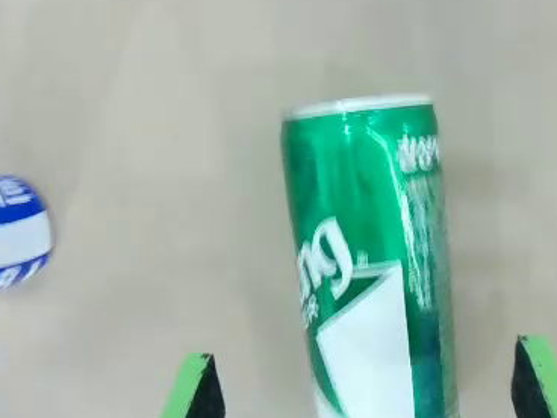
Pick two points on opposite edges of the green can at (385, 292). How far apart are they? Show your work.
True span ~ 4.2 cm
Edges: (302, 300), (450, 286)
Span in the image = sqrt((450 - 302)**2 + (300 - 286)**2) = 149 px
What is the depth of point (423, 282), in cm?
14.4
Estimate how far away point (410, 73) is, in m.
0.20
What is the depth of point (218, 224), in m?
0.22
